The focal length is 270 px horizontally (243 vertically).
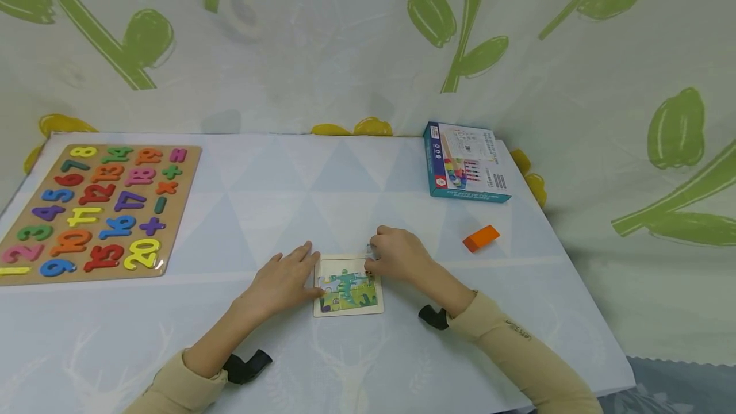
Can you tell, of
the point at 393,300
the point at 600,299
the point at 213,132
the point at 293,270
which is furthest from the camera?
the point at 213,132

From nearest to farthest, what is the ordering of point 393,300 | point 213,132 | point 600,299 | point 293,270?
point 293,270 < point 393,300 < point 600,299 < point 213,132

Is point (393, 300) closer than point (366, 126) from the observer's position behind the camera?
Yes

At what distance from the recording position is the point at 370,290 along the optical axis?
17.48 inches

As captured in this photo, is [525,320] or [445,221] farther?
[445,221]

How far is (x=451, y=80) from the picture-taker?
57.6 centimetres

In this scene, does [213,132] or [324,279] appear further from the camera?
[213,132]

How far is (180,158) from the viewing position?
1.757 ft

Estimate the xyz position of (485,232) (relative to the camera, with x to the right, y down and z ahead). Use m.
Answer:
(0.219, 0.056, 0.513)

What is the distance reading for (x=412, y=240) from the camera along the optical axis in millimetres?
398

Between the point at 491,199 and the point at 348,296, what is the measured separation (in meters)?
0.367

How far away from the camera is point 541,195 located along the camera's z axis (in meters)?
0.604

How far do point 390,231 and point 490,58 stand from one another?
17.55 inches

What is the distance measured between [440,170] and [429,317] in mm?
323

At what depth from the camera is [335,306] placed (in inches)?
16.53

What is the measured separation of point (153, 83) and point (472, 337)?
2.227 ft

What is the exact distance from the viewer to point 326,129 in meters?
0.621

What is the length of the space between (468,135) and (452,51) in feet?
0.691

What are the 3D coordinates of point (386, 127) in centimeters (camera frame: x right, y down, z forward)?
(3.8, -21.1, 64.9)

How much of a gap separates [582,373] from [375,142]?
60.3 centimetres

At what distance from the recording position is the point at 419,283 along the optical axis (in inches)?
14.27

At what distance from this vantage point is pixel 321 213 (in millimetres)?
518

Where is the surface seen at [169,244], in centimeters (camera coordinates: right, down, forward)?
(-33.1, 7.0, 44.4)
